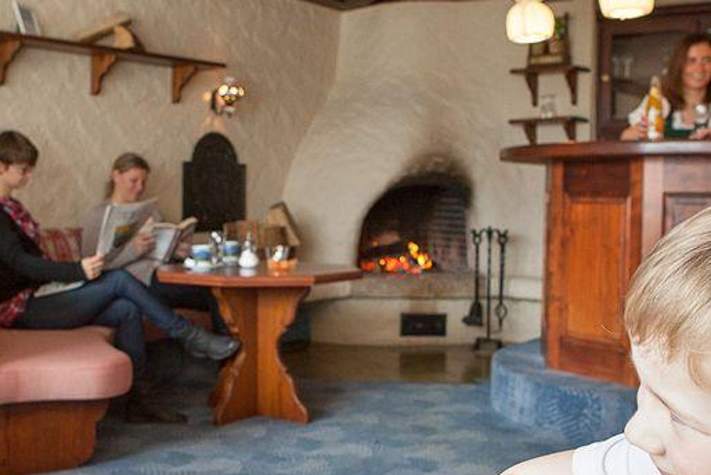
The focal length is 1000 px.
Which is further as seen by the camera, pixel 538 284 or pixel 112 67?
pixel 538 284

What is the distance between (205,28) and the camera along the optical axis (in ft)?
21.6

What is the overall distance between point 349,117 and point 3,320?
3790 mm

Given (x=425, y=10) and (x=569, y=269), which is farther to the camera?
(x=425, y=10)

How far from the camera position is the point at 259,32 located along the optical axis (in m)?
7.01

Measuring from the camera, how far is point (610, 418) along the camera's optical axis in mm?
3949

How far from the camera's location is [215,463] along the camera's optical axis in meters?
3.69

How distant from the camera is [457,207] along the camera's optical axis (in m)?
8.02

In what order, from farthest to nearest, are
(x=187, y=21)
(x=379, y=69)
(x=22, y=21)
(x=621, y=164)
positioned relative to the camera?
(x=379, y=69)
(x=187, y=21)
(x=22, y=21)
(x=621, y=164)

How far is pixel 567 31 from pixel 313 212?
2265mm

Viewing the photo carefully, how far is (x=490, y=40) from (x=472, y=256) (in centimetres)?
164

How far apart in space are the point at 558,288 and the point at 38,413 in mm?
2321

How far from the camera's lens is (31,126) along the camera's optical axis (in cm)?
547

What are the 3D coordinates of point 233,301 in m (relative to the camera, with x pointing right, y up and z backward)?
(-0.55, -0.29, -4.42)

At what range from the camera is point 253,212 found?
712 centimetres

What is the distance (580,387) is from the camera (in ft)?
13.6

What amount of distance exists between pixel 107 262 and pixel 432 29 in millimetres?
3852

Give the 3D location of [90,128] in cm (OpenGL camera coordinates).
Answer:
(-156, 64, -582)

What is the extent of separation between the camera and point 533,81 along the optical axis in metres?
7.47

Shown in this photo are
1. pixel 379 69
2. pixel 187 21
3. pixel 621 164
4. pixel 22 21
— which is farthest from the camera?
pixel 379 69

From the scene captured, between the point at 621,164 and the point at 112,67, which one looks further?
the point at 112,67

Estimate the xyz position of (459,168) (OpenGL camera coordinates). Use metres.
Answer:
(0.78, 0.52, -7.58)

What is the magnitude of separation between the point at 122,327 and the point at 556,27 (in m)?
4.25
